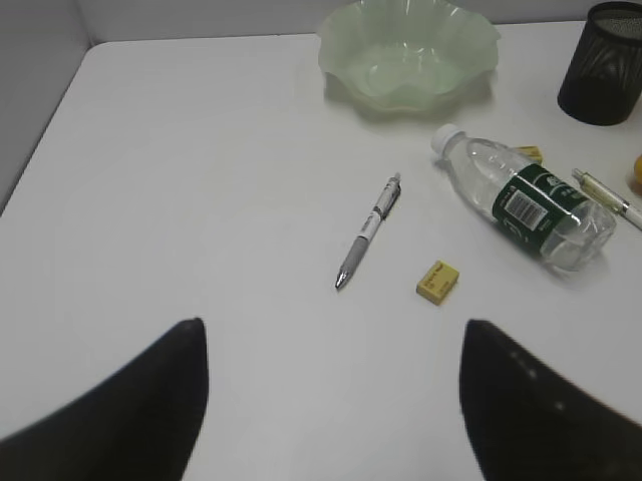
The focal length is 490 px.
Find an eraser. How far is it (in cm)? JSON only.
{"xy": [438, 282], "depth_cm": 40.1}
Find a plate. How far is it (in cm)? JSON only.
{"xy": [406, 51], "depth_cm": 64.2}
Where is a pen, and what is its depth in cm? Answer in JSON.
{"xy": [368, 230], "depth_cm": 44.1}
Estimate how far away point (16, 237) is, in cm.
45.7
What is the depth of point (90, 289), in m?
0.417
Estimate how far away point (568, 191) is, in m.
0.399
